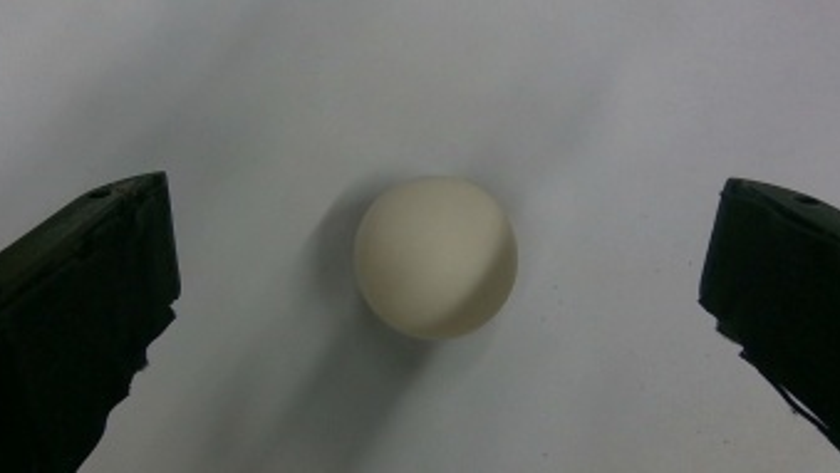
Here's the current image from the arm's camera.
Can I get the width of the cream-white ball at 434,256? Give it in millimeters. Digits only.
37
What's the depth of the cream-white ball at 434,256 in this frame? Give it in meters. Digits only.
0.12
